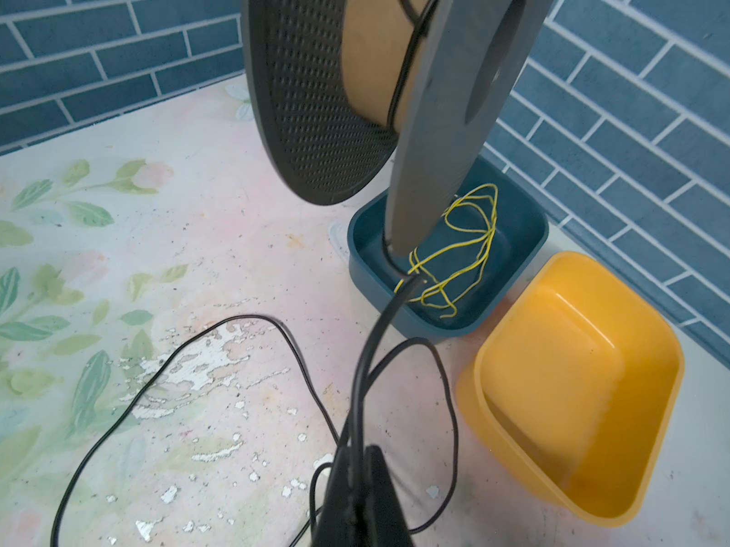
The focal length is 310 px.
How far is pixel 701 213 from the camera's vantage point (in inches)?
15.58

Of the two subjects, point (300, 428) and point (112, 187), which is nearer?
point (300, 428)

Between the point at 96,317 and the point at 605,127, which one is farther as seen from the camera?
the point at 605,127

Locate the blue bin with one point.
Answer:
(432, 327)

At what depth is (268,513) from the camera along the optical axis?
244mm

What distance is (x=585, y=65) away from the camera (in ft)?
1.326

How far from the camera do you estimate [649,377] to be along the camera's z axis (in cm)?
34.0

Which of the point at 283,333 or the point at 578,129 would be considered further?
the point at 578,129

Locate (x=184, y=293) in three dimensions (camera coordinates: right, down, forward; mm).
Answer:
(-189, 21, 317)

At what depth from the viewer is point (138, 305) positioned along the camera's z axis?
0.302 meters

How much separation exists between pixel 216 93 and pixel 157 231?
0.248 m

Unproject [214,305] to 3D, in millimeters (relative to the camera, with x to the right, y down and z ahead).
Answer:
(-158, 33, 318)

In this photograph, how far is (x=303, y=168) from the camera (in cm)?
16.5

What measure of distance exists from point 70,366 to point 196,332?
10.4cm

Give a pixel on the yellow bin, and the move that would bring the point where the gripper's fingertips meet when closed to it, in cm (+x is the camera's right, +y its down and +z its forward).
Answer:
(651, 402), offset (29.3, 6.8, 22.3)

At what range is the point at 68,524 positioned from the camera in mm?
216

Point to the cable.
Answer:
(242, 317)

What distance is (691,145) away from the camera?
0.373 meters

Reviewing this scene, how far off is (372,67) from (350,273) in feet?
0.727

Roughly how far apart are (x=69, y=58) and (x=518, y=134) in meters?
0.623
